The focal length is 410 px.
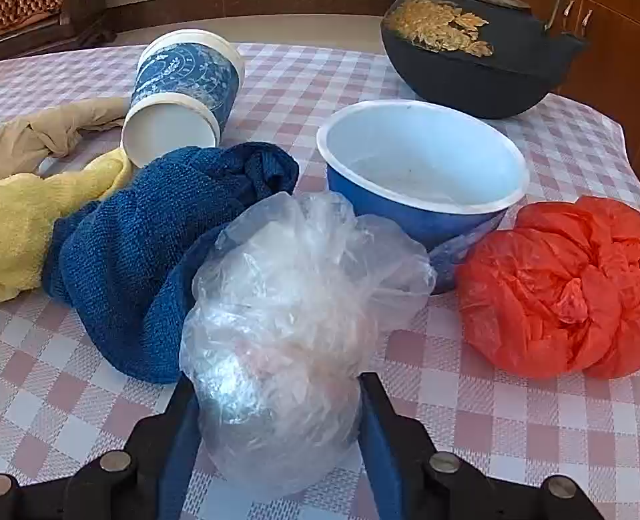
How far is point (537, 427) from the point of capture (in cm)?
12.5

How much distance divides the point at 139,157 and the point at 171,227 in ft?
0.289

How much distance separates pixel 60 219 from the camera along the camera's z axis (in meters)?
0.148

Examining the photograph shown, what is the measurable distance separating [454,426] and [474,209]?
0.073 m

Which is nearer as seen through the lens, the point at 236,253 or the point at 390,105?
the point at 236,253

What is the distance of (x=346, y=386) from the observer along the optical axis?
0.102 m

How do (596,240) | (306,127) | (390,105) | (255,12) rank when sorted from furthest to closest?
1. (255,12)
2. (306,127)
3. (390,105)
4. (596,240)

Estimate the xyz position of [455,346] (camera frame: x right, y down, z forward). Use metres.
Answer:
(0.052, 0.033, 0.149)

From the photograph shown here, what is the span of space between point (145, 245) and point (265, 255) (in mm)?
52

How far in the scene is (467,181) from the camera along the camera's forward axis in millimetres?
178

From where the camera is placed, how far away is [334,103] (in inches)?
11.44

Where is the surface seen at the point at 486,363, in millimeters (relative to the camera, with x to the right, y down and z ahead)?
(64, 39, 144)

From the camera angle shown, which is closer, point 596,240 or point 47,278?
point 596,240

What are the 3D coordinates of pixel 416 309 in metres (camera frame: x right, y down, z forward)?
(0.032, 0.016, 0.131)

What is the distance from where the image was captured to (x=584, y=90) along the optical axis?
96.3 centimetres

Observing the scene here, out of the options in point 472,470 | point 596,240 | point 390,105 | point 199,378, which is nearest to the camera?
point 472,470

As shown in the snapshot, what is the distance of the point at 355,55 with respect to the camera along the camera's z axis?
37.6cm

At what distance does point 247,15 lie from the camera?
221.6cm

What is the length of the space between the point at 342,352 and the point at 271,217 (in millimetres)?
48

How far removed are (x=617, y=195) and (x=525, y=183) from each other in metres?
0.168

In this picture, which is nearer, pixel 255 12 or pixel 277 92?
pixel 277 92

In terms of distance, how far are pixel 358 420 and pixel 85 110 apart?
0.256 m

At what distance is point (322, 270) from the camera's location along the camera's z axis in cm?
11.1
